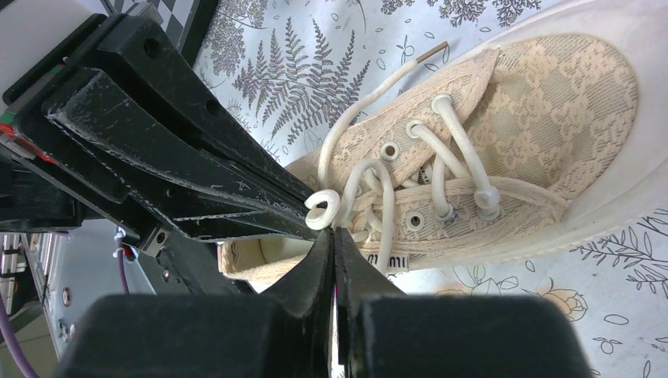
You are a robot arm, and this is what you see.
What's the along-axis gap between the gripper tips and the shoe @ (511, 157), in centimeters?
2.5 cm.
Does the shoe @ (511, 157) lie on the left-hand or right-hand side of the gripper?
Right, judging by the image.
